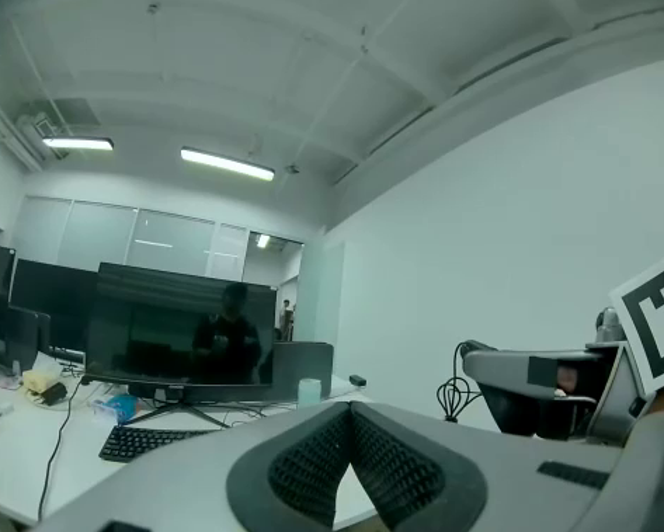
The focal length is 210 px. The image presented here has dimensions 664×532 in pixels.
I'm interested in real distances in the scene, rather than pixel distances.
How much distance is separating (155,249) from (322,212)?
314.0 cm

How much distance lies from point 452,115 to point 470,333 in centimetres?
269.0

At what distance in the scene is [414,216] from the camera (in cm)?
208.7

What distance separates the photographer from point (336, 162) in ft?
13.587

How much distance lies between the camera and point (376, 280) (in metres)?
2.363

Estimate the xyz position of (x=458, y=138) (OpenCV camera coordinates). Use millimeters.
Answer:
(1434, -1562, 2122)

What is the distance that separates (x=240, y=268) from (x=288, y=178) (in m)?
2.056

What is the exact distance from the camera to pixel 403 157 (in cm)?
296.7

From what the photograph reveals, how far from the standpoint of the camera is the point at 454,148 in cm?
215.3

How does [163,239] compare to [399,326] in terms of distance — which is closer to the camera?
[399,326]

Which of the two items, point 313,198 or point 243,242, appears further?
point 313,198

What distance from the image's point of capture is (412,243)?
6.667 ft

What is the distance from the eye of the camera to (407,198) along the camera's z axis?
7.371ft

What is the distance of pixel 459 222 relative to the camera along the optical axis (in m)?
1.599

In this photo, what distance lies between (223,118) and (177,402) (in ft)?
12.790

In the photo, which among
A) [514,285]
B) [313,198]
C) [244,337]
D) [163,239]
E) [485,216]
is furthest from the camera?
[313,198]

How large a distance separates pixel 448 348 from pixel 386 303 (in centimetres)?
83.5

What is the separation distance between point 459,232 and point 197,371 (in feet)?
6.285

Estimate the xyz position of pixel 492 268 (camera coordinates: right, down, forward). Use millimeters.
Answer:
(1119, -14, 1264)

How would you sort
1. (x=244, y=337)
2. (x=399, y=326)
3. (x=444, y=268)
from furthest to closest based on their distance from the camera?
(x=399, y=326) → (x=444, y=268) → (x=244, y=337)

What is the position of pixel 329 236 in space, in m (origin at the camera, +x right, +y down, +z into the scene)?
(-0.052, -0.529, 3.812)

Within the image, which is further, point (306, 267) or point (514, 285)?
point (306, 267)

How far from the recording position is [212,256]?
3.366m
